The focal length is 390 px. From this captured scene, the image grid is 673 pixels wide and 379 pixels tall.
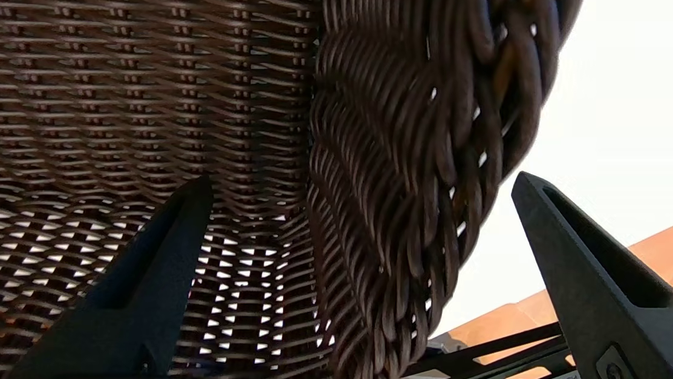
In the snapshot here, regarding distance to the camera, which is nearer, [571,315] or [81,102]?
[571,315]

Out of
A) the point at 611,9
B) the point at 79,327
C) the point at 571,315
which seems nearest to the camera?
the point at 79,327

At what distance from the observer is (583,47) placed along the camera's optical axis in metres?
0.19

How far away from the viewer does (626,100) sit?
0.20 metres

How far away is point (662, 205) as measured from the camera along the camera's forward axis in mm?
231

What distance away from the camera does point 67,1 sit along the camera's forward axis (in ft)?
0.56

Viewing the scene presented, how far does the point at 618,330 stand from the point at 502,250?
0.602ft

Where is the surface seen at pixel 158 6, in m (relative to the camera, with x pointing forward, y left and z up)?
(0.170, 0.078, 0.080)

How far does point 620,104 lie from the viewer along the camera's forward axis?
0.672 ft

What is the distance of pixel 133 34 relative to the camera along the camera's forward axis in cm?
17.7

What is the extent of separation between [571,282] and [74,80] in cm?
22.0

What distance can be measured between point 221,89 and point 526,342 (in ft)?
0.89

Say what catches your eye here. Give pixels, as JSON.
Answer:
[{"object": "braided end wall", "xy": [409, 133]}]

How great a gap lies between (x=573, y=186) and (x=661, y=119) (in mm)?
52

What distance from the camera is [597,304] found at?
85mm

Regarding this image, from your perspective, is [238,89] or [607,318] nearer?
[607,318]

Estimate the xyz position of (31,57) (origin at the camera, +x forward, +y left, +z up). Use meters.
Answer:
(0.182, 0.144, 0.062)

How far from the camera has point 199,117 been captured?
0.640 ft
